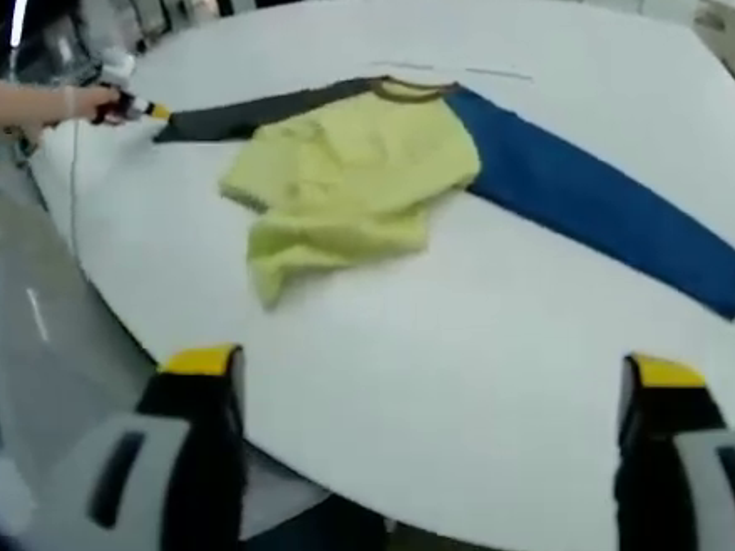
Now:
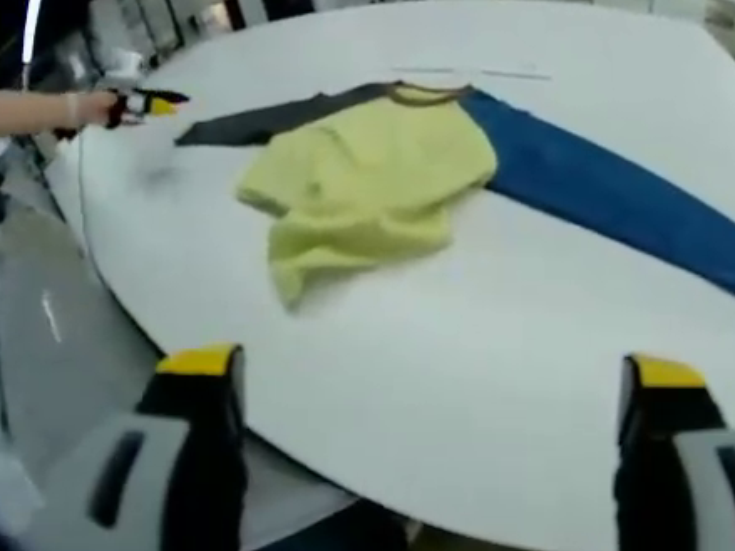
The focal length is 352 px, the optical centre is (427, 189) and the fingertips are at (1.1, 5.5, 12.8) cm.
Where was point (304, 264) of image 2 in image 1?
[282, 262]
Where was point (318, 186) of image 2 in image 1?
[299, 184]
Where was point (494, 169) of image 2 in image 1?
[477, 172]
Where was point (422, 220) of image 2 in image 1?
[401, 221]
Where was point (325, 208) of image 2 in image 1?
[305, 206]
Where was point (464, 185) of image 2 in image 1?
[446, 186]
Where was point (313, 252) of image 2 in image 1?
[292, 250]
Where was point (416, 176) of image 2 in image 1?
[398, 176]
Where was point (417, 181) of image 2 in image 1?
[399, 181]
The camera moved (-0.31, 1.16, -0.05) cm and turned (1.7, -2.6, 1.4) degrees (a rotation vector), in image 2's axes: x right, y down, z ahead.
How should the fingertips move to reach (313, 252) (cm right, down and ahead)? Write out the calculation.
Same point in image 1: (292, 250)
Lens distortion: too large to triangulate
Depth: about 29.3 cm
Right of the camera: about -9.9 cm
Down from the camera: about 5.5 cm
From the fingertips = (right, down, depth) - fingertips = (-9.9, 5.5, 29.3) - (1.1, 5.5, 12.8) = (-11.0, 0.0, 16.5) cm
Would closing now pinch that exact spot? no
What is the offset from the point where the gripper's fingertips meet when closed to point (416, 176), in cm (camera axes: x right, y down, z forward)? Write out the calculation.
Same point in image 1: (398, 176)
Lens distortion: small
With the camera's turn undone = (398, 176) rotated by (-1.7, 2.6, -1.4) degrees = (414, 187)
Disparity in y = 187 - 176 = 11 px
Pixels from centre = 187 - 189 = -2 px
Depth = (focal length * move down - pixels from centre * move ahead) / disparity = (352 * 1.16 - (-2) * (-0.05)) / 11 = (408.32 - 0.1) / 11 = 408.22 / 11 = 37.1 cm
Right of the camera = (x - centre x) * depth / focal length = (416 - 427) * 37.1 / 352 = -1.2 cm
Down from the camera = (y - centre y) * depth / focal length = (176 - 189) * 37.1 / 352 = -1.4 cm
From the fingertips = (right, down, depth) - fingertips = (-1.2, -1.4, 37.1) - (1.1, 5.5, 12.8) = (-2.3, -6.9, 24.3) cm
Would closing now pinch that exact spot? no
